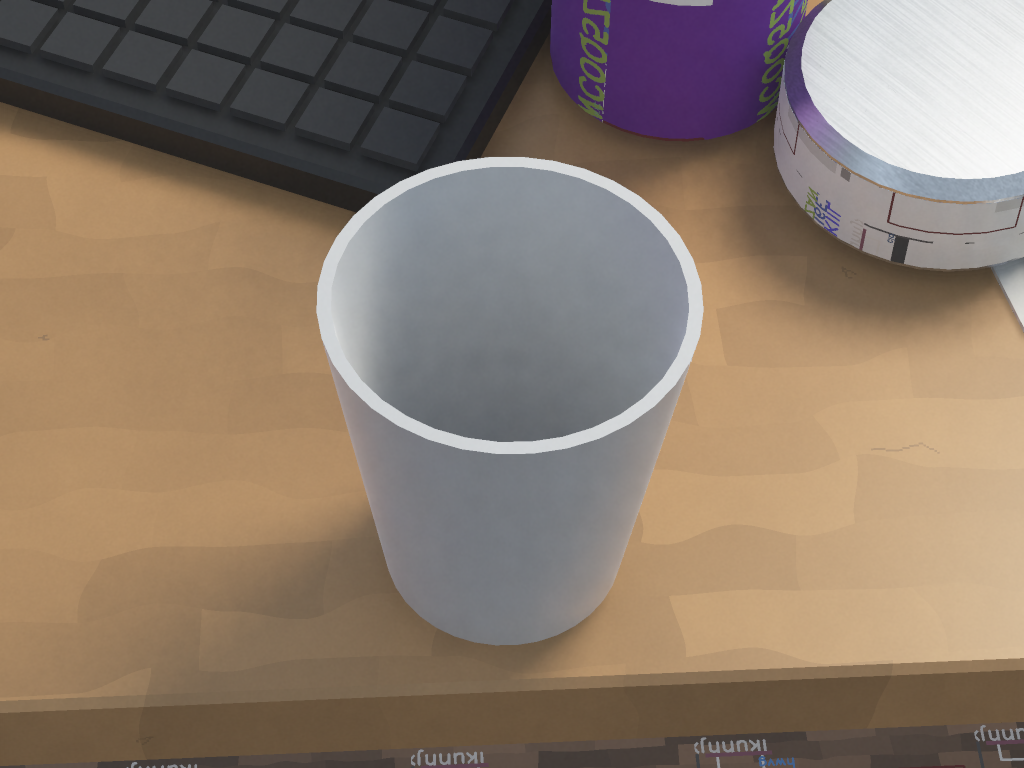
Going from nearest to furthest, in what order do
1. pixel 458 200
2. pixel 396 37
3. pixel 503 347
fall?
pixel 458 200 → pixel 503 347 → pixel 396 37

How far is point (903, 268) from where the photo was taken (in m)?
0.628

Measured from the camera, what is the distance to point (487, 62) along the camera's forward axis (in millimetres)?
653

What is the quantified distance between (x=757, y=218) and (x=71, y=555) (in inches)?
7.99

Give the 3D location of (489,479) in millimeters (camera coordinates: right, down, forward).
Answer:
(-5, 19, 484)

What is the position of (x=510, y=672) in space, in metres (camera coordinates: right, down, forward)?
(0.000, 0.067, 0.550)

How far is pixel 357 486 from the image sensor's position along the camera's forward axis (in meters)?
0.582

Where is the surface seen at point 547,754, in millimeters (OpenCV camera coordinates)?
(20, 210, 1349)

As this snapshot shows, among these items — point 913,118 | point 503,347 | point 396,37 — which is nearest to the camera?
point 503,347

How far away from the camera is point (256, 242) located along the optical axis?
2.066 ft

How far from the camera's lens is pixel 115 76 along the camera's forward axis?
0.645m

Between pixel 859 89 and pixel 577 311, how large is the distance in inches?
4.68

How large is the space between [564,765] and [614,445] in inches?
34.82

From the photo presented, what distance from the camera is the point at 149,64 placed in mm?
645

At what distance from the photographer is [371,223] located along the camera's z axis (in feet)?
1.687

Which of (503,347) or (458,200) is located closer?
(458,200)

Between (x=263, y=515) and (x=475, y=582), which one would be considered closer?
(x=475, y=582)

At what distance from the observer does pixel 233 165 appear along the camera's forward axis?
63.9 cm

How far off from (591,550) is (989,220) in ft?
0.502

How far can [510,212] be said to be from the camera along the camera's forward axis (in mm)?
532

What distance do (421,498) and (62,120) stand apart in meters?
0.207

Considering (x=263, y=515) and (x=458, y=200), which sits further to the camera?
(x=263, y=515)

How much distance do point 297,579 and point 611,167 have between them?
0.155 m
